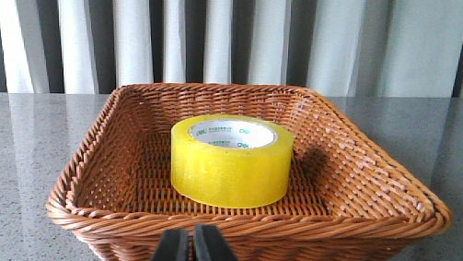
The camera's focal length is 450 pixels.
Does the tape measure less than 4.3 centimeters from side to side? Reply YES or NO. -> NO
